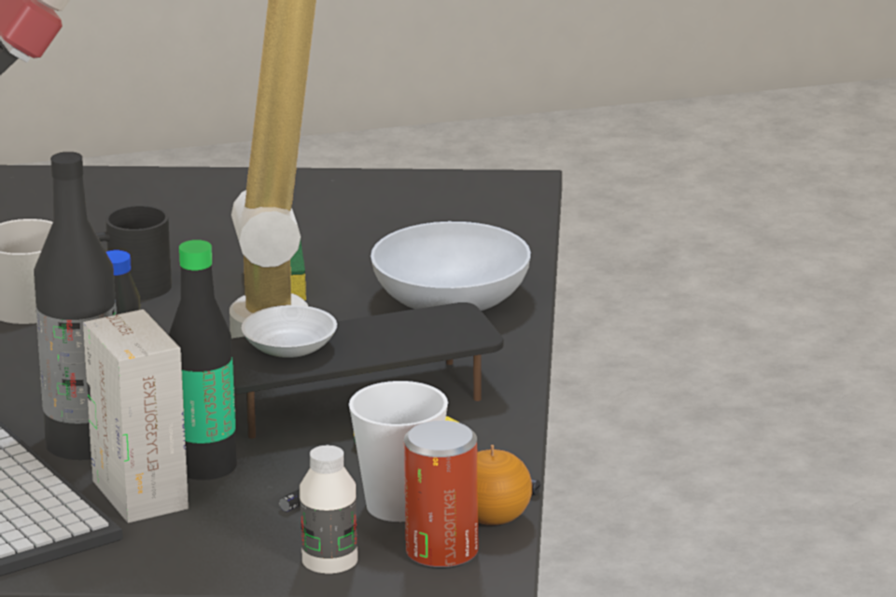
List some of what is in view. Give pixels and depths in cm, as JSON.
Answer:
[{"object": "bottle", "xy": [65, 308], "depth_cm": 339.4}]

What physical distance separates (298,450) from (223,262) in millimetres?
447

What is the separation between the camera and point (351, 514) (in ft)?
10.65

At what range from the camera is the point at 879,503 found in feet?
16.18

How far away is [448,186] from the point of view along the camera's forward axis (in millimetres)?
4050

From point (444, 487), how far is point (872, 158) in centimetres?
291.9

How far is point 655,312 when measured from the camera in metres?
5.49

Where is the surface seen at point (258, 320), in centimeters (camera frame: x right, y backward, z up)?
(-18.8, -355.5, -2.2)

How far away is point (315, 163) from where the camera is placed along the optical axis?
19.790ft

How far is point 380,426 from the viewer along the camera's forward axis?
129.51 inches

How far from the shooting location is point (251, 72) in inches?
239.05

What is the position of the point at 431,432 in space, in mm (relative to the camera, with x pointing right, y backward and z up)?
(-15, -3241, -121)

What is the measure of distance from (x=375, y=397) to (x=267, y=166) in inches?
13.66

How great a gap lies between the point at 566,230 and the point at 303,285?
2032 mm

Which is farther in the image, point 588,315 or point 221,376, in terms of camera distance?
point 588,315

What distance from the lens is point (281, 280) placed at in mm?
3658

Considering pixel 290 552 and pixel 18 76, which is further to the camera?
pixel 18 76

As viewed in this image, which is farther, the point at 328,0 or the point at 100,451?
the point at 328,0
